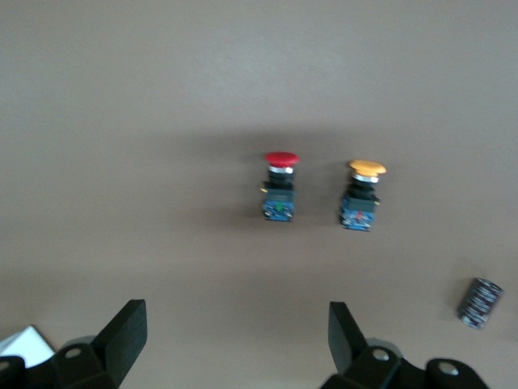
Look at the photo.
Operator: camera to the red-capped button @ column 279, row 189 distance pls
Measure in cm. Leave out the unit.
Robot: 36.2
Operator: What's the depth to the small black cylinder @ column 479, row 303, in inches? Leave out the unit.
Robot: 16.1
